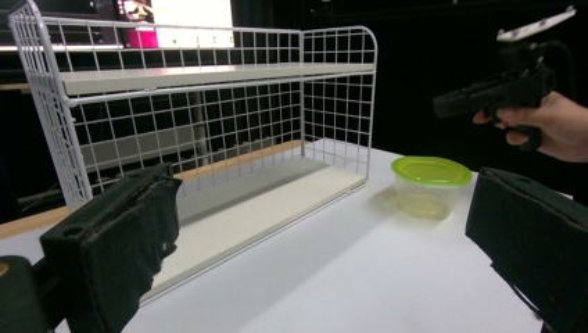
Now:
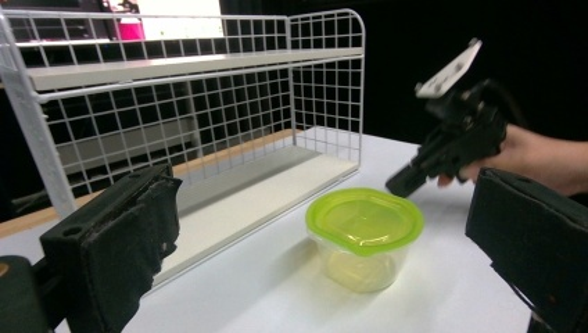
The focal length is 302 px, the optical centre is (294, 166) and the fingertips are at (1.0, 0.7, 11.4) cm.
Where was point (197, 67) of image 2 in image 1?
[214, 77]
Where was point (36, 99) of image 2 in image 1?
[67, 103]
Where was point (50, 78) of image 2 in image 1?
[81, 83]
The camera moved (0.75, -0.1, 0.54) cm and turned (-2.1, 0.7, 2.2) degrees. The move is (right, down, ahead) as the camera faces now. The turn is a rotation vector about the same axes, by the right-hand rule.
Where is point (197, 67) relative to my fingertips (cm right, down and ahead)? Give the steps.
Same point in image 1: (214, 77)
Lens distortion: small
Without the rotation = (214, 77) rotated by (2.1, -0.7, -2.2) degrees = (205, 68)
Parallax in x = 205 - 197 = 8 px, too small to triangulate
Depth ~ 26.6 cm
Right of the camera = (x - centre x) * depth / focal length = (197 - 294) * 26.6 / 302 = -8.5 cm
Down from the camera = (y - centre y) * depth / focal length = (67 - 166) * 26.6 / 302 = -8.7 cm
From the fingertips = (right, down, depth) - fingertips = (-8.5, -8.7, 26.6) - (1.0, 0.7, 11.4) = (-9.5, -9.4, 15.2) cm
Between the fingers? no
